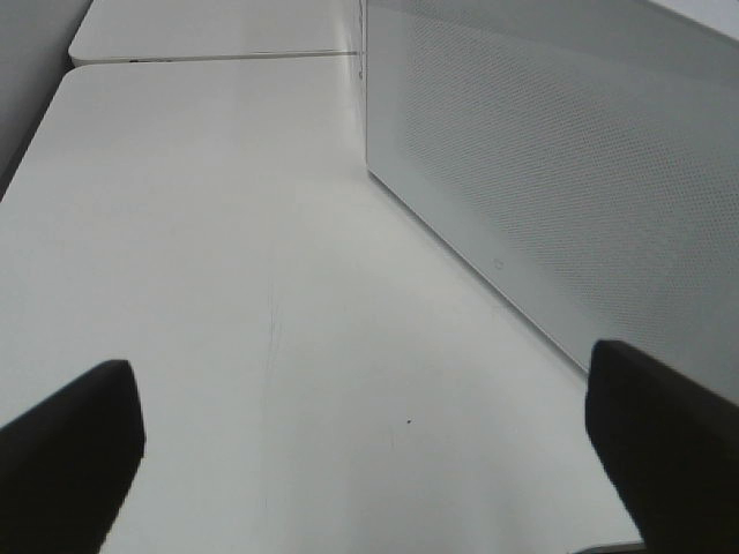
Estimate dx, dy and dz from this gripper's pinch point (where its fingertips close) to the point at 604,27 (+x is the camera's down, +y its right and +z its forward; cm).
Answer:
(-13.7, 11.1, 15.0)

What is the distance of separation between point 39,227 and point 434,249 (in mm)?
350

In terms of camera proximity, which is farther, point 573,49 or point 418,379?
point 418,379

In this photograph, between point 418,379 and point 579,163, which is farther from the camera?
point 418,379

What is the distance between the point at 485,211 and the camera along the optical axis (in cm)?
41.3

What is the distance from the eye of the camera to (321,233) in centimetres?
50.2

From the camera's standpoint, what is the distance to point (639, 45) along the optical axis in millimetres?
259

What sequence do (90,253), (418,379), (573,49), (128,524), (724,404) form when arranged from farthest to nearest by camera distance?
(90,253), (418,379), (128,524), (573,49), (724,404)

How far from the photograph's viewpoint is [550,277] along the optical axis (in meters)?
0.39

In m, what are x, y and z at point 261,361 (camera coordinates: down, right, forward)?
(0.081, -0.078, 0.419)

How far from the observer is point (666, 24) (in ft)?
0.80

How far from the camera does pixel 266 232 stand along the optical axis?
0.50 meters

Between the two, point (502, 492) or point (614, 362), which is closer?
point (614, 362)

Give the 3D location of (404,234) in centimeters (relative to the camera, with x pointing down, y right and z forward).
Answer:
(-1.5, 3.3, 50.1)

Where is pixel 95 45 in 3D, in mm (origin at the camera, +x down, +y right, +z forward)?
(-255, -336, 711)

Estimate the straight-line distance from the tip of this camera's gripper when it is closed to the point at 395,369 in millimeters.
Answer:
298

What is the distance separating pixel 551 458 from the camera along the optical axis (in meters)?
0.37

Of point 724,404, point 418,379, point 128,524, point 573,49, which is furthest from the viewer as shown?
point 418,379

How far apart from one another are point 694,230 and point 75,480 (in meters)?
0.28

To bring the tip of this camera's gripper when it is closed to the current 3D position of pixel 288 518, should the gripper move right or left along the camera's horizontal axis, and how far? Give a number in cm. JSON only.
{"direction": "left", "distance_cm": 4.8}

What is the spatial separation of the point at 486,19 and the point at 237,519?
1.085 ft

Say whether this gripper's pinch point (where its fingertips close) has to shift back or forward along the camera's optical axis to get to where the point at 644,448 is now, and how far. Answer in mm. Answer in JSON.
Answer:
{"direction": "back", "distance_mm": 19}

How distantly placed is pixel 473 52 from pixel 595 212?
0.399 ft

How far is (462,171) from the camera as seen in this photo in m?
0.41

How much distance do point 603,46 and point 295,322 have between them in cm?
28.2

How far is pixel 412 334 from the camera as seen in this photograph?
0.43 m

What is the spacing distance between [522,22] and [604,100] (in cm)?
6.3
